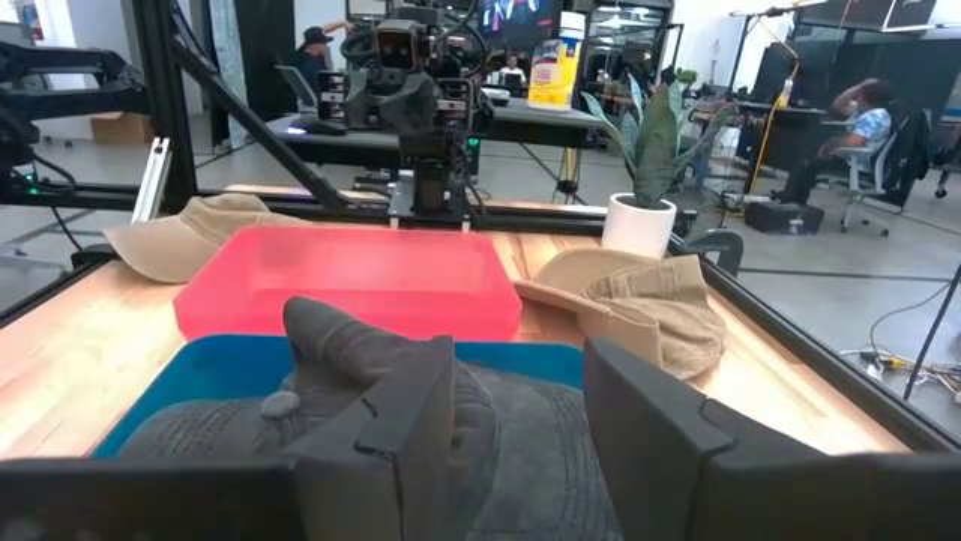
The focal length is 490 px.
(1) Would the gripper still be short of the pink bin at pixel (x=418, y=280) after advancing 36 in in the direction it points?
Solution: no
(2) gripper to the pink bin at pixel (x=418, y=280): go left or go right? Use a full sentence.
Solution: Measured against the claw, the pink bin at pixel (x=418, y=280) lies left.
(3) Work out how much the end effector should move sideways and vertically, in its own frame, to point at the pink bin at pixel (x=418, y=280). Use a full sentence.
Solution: To center the pink bin at pixel (x=418, y=280) on the tool axis, the gripper moves 3.0 in to the left and 5.6 in down.
